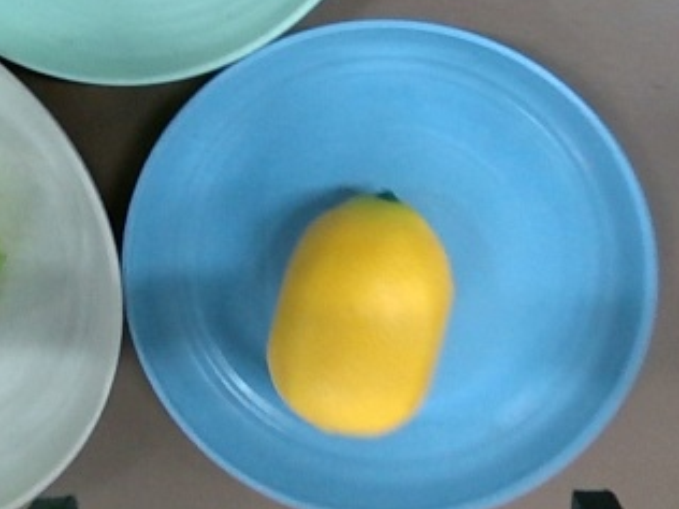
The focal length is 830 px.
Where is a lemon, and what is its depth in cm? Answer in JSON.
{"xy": [364, 303], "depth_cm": 27.4}
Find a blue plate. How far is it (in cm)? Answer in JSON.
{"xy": [422, 110], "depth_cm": 30.8}
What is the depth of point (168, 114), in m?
0.318
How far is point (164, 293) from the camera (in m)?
0.317
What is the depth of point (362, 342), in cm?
27.5
